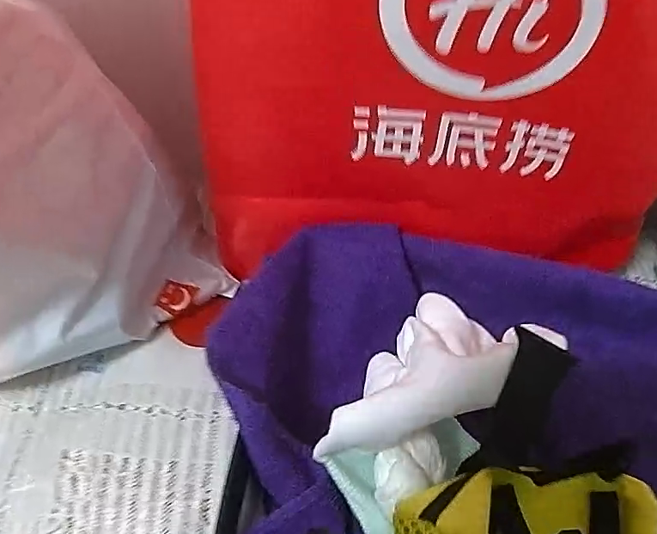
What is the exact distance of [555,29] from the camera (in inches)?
7.17

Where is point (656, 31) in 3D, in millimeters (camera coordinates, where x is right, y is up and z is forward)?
(124, 109, 175)

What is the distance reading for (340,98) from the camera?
8.42 inches

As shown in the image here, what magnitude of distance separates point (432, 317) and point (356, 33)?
12.0cm

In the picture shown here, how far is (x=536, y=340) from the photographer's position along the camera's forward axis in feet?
0.583

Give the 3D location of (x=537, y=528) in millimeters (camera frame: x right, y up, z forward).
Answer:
(70, -88, 153)

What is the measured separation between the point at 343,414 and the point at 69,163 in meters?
0.146

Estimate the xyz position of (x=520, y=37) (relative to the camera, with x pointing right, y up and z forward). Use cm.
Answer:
(6.8, 9.5, 18.6)

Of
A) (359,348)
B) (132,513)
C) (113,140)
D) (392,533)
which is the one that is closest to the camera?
(392,533)

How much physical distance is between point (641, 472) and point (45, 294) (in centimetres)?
27.9

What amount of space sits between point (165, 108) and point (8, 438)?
6.84 inches

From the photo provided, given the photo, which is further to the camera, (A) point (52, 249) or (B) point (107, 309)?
(B) point (107, 309)

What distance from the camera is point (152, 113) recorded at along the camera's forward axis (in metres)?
0.251

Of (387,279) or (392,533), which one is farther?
(387,279)

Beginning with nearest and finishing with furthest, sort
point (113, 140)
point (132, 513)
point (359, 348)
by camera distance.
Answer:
point (132, 513)
point (113, 140)
point (359, 348)

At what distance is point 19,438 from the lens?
0.708ft

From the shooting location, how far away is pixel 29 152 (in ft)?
0.567

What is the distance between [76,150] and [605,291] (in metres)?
0.254

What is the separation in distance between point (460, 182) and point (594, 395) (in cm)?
12.4

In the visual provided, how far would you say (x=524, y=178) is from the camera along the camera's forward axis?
0.767 ft

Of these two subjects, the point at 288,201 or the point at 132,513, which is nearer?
the point at 132,513

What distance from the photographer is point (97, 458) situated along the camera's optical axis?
210mm

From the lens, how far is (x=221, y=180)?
0.248 m
